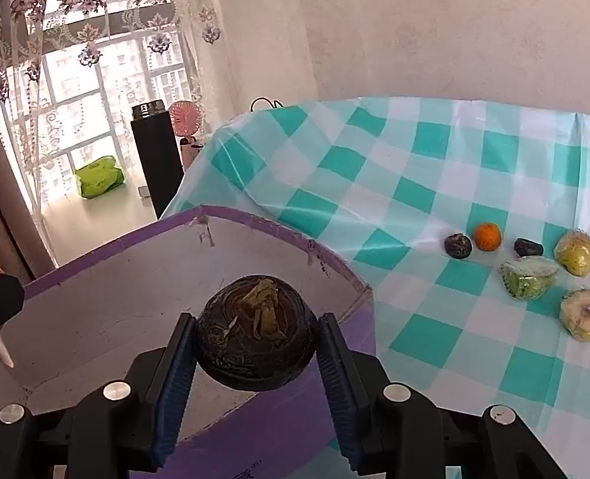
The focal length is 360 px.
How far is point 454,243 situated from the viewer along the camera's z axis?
43.1cm

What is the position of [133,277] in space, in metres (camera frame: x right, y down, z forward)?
(-0.178, 0.043, 0.371)

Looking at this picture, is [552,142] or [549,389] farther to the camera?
[552,142]

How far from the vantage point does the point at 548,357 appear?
26.9cm

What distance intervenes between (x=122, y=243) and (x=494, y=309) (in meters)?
0.41

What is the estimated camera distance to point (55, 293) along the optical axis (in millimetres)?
316

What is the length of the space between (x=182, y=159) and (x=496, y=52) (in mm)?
827

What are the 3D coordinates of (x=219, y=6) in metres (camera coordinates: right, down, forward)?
(-0.224, -0.749, 0.963)

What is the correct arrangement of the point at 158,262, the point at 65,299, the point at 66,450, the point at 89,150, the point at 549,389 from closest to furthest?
the point at 66,450 < the point at 549,389 < the point at 65,299 < the point at 158,262 < the point at 89,150

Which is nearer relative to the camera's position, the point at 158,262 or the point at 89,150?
the point at 158,262

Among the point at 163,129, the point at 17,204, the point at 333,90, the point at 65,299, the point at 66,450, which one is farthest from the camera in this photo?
the point at 333,90

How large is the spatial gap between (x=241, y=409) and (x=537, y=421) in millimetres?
242

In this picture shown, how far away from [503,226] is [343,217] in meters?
0.23

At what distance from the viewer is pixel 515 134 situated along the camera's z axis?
0.44m

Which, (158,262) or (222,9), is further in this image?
(222,9)

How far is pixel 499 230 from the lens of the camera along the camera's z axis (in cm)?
42.5

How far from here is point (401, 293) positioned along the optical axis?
0.40 meters

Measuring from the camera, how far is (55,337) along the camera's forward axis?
32.5 cm

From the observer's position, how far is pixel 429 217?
1.540 feet

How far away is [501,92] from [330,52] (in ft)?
1.53

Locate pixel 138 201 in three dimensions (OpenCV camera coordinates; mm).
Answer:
(-355, -87, 765)

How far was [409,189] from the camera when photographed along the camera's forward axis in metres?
0.50

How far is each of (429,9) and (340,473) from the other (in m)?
1.00
